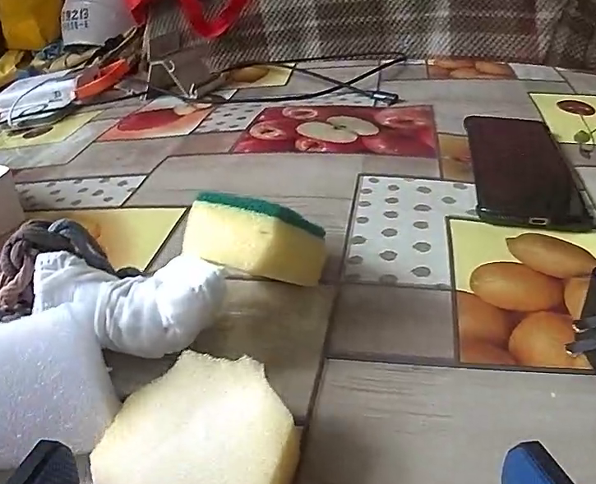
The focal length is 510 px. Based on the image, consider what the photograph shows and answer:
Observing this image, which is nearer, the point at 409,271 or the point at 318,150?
the point at 409,271

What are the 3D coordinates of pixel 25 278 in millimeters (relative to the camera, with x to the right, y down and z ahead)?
(-113, 13, 190)

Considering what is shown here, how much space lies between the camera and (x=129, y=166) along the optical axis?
1.322ft

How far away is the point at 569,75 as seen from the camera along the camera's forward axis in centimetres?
52.8

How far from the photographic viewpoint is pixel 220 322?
226 millimetres

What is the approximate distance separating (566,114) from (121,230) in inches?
15.74

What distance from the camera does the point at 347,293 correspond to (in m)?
0.237

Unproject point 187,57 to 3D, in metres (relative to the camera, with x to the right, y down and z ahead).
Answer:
(-0.131, -0.224, 0.573)

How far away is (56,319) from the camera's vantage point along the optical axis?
0.159 metres

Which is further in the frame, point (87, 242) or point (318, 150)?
point (318, 150)

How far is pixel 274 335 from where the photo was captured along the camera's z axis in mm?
216

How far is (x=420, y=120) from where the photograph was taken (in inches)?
16.91

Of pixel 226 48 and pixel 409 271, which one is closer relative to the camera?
pixel 409 271

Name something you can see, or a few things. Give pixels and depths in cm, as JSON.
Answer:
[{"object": "pale yellow foam chunk", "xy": [202, 468], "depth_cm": 13.3}, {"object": "yellow-green sponge", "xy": [256, 234], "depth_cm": 19.8}, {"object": "phone", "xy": [523, 172], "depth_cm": 32.4}]

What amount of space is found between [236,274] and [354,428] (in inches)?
4.31

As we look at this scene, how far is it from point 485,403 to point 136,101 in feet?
1.805

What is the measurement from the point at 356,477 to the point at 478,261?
142 millimetres

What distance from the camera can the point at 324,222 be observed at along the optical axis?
29.6cm
